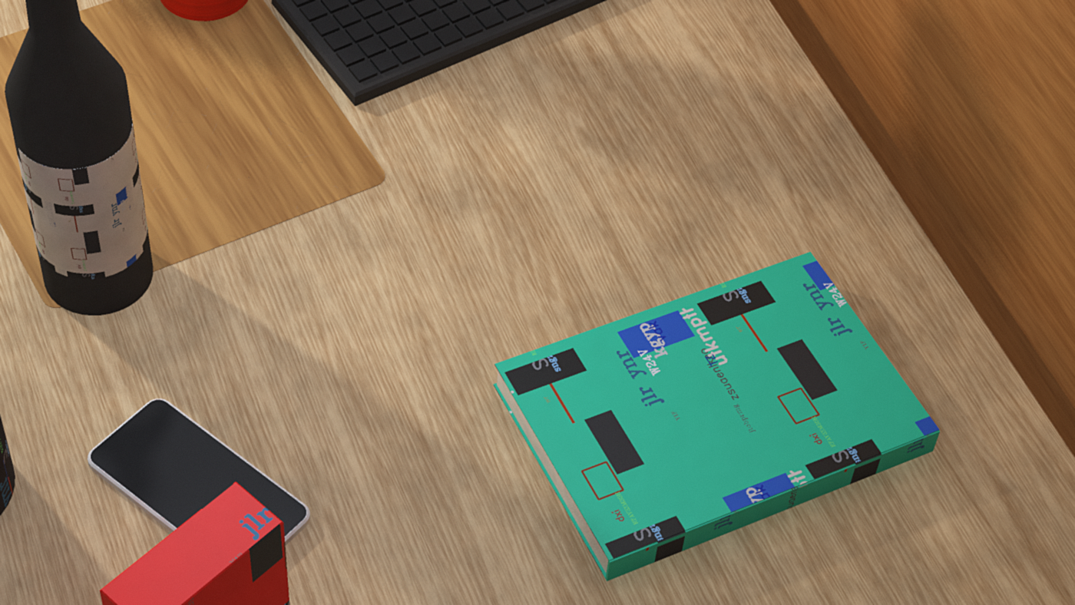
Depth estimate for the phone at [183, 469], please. It's about 1.35m away.
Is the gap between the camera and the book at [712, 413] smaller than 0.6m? no
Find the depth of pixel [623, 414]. Maybe 1.38m.
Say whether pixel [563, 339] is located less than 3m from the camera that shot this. yes
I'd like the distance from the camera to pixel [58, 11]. 1.25m, roughly.
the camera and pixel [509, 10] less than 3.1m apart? yes
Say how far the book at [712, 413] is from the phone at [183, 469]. Around 0.35m, point to point.
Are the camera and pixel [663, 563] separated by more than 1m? yes
